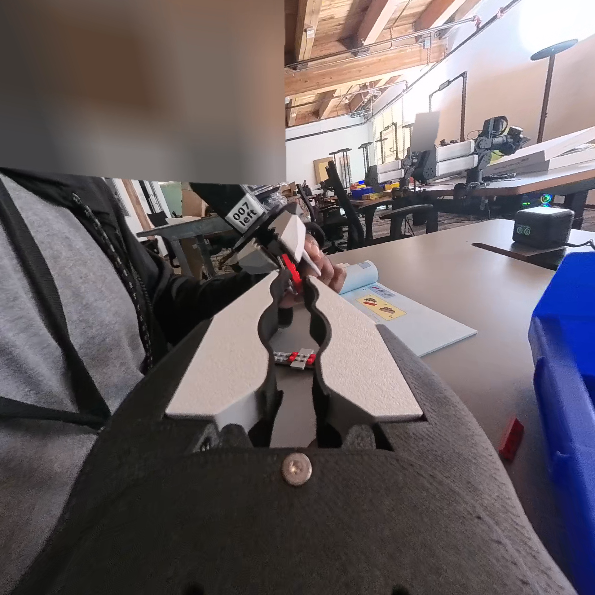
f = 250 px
Distance between the blue bin @ <566, 370> and the open instruction booklet @ <415, 317> please 17.9 cm
Which has more distance from the camera: the surface at <506, 197> or the blue bin @ <566, 370>? The surface at <506, 197>
Estimate the real-world distance between the grey table @ <451, 273> and the loose red brick @ <511, 438>. 32.0 cm
I want to know how far the loose red brick @ <511, 438> is from the camera. 17.1 cm
